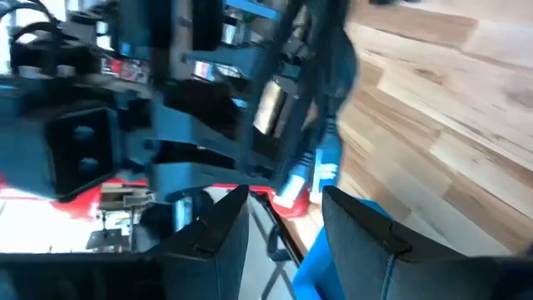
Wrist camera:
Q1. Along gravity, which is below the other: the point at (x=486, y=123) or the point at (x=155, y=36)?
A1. It's the point at (x=486, y=123).

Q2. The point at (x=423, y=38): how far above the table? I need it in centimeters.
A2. Its height is 0.0 centimeters.

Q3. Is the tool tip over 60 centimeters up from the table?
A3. No

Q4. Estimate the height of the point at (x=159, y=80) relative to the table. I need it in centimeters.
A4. It's 38.2 centimeters up.

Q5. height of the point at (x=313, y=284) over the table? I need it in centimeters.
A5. It's 2.2 centimeters up.

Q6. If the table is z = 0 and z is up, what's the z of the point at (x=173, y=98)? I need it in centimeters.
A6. It's 37.5 centimeters up.

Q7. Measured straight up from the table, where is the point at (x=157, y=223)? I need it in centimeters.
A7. Its height is 37.4 centimeters.

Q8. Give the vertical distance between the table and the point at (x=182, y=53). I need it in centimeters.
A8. It's 37.0 centimeters up.

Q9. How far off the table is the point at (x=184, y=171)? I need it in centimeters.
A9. It's 36.4 centimeters up.

